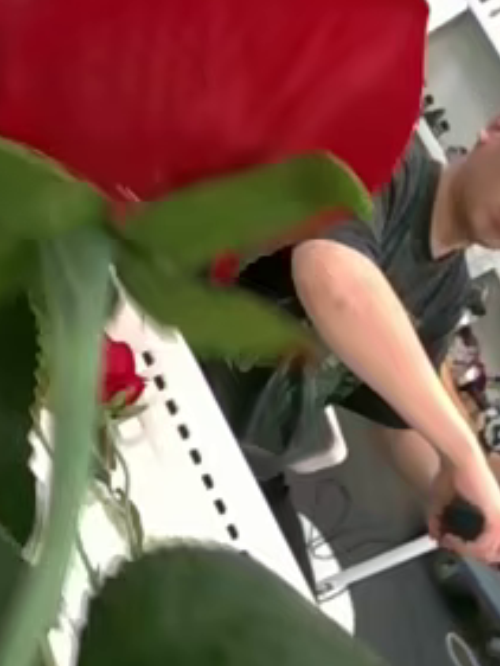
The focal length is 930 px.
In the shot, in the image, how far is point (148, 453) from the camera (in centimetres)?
85.3

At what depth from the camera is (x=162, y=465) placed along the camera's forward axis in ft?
2.79

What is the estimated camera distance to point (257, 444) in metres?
1.24

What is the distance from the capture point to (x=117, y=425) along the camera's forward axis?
85.2 cm
